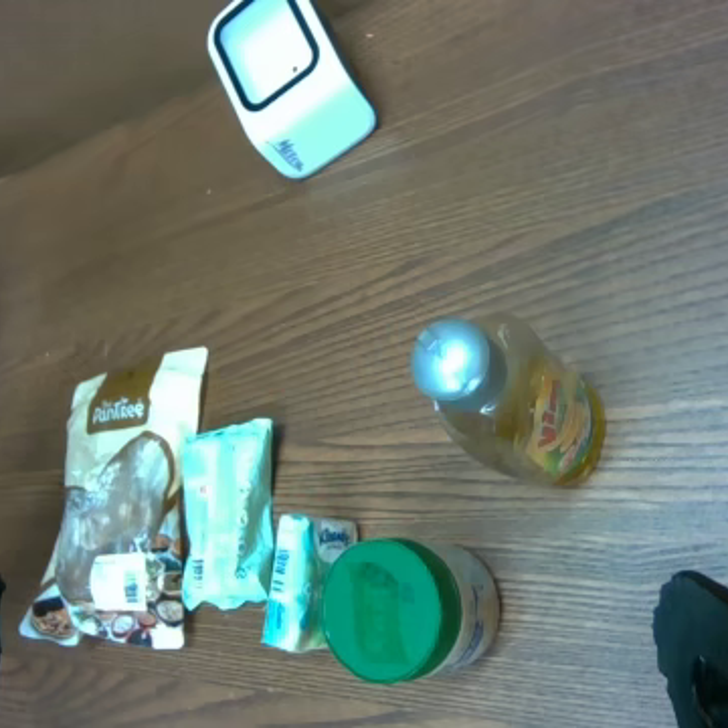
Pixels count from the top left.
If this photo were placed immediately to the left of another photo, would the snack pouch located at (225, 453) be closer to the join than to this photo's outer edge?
no
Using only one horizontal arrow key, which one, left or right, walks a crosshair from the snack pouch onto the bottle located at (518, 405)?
right
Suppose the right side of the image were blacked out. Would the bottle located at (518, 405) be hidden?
yes
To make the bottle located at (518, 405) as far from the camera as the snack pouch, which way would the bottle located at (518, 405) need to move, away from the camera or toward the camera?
away from the camera
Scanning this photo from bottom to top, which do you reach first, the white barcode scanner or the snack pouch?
the snack pouch
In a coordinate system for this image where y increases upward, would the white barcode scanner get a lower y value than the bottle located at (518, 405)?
no
